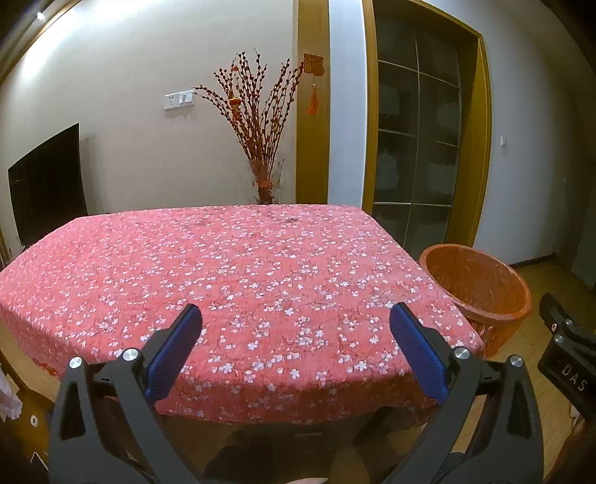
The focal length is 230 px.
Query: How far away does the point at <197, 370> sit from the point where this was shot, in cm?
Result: 18.3 cm.
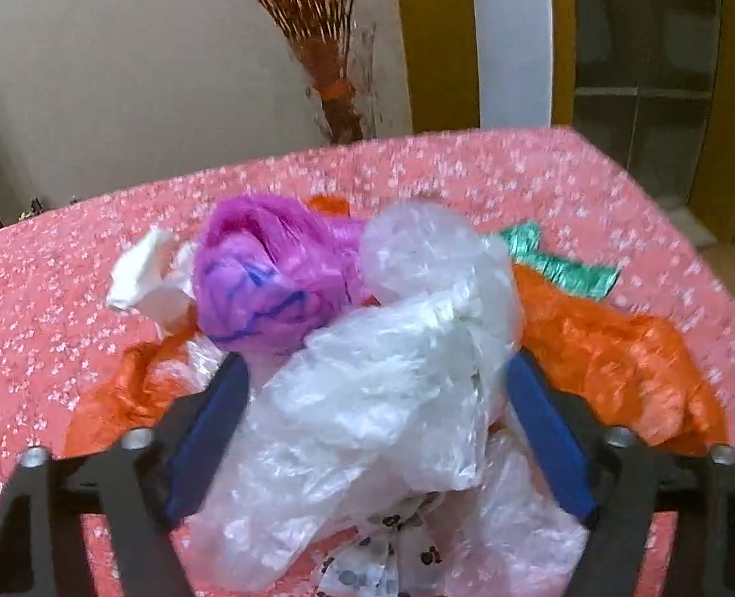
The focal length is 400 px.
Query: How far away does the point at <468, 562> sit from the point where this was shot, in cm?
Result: 13.8 cm.
